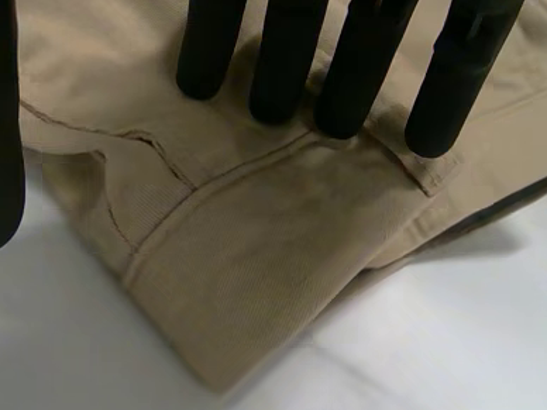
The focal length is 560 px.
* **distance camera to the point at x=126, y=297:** 6 inches.
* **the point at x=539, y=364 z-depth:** 11 inches.
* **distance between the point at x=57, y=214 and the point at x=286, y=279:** 3 inches.
